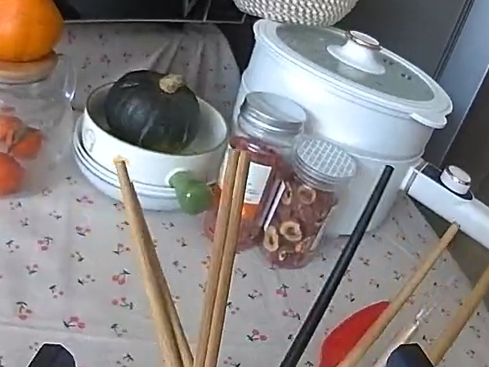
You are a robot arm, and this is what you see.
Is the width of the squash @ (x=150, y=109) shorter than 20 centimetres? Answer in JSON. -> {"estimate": true}
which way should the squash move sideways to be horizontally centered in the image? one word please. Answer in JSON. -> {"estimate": "right"}
